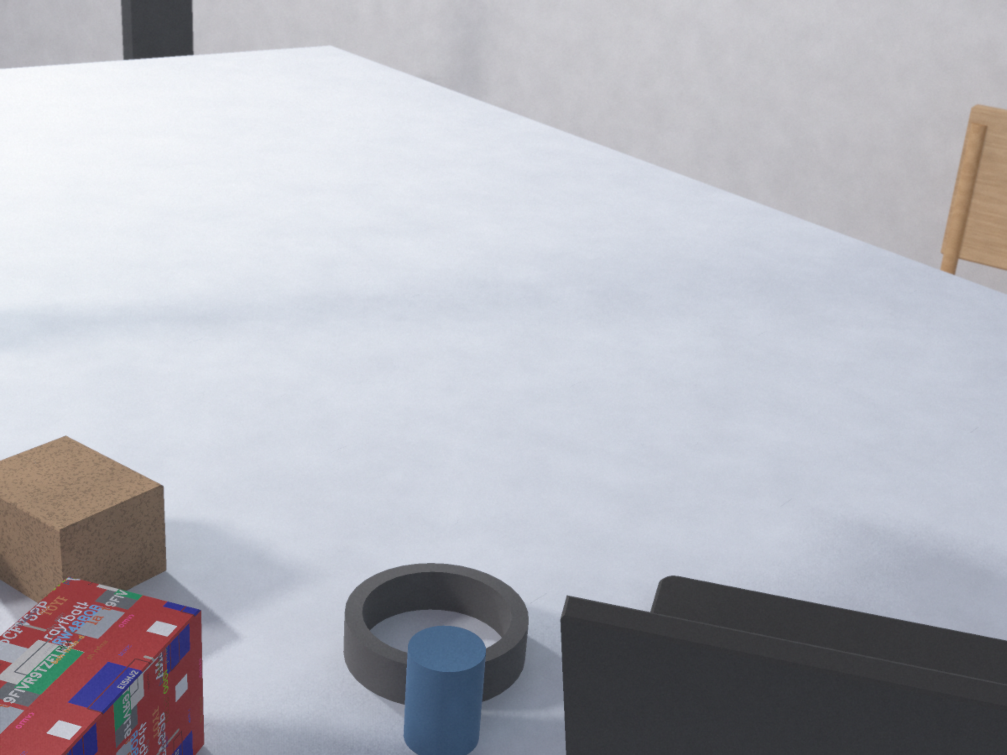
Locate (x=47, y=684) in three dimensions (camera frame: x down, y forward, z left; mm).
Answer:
(122, 544, 181)

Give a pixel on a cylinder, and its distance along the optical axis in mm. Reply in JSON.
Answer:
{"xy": [444, 691], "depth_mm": 616}

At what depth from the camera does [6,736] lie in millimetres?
515

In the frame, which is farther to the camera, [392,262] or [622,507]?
[392,262]

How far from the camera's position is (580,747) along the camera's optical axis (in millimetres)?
450

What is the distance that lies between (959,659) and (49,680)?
451 millimetres

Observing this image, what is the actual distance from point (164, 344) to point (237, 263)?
0.187 m

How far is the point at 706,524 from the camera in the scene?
0.848m

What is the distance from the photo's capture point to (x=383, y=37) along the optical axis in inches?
135.60

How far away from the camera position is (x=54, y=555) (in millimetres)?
696

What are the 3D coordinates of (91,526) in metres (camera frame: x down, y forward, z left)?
(0.076, 0.703, 0.211)

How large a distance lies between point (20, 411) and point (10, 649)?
38.9 cm

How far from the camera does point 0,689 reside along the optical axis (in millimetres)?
539

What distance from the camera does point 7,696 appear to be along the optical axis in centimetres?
53.6

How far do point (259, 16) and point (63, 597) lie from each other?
3.271m

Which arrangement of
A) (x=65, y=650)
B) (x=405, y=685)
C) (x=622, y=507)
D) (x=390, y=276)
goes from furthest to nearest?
(x=390, y=276) → (x=622, y=507) → (x=405, y=685) → (x=65, y=650)

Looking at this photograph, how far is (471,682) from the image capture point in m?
0.619

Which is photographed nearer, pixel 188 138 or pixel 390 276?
pixel 390 276
